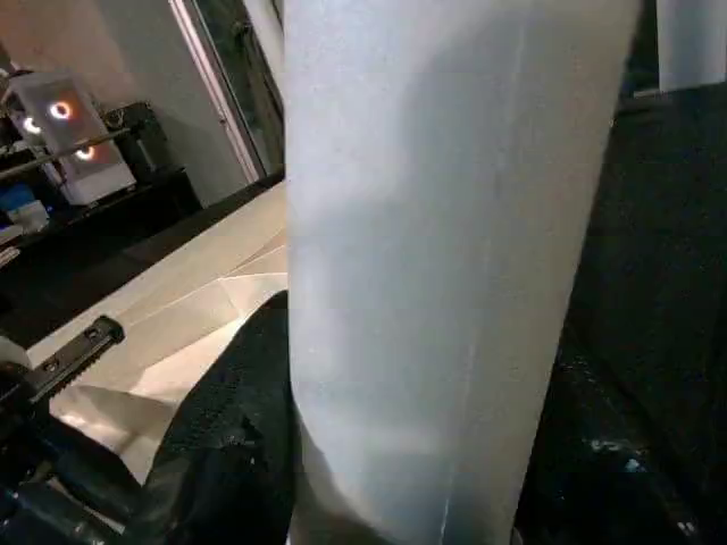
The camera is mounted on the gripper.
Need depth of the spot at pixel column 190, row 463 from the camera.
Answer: 59mm
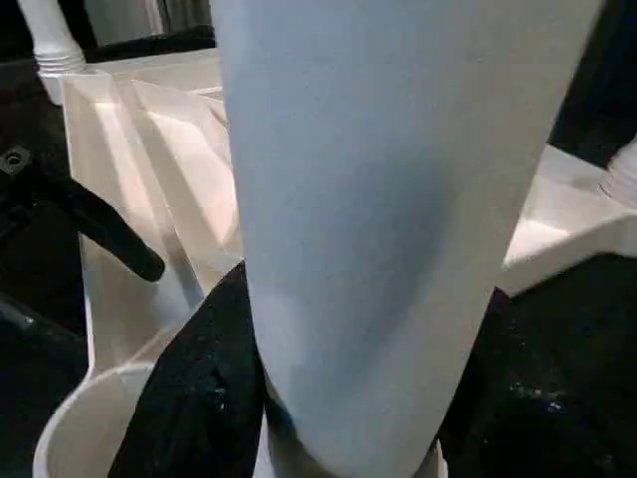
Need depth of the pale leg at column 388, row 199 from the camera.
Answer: 47mm
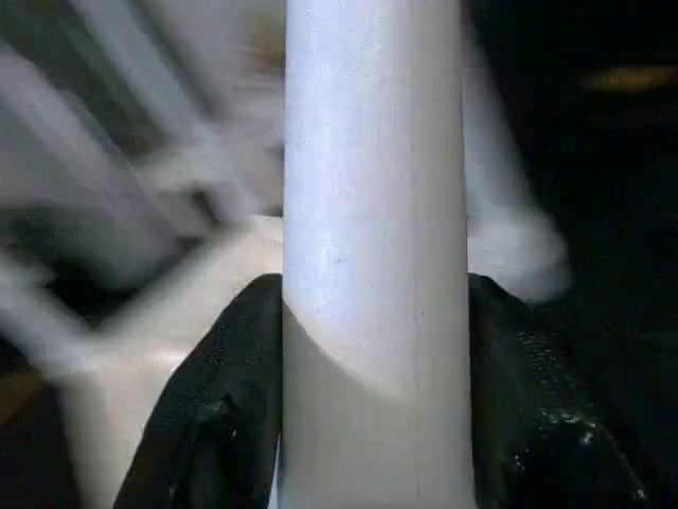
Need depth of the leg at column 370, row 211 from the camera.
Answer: 81mm
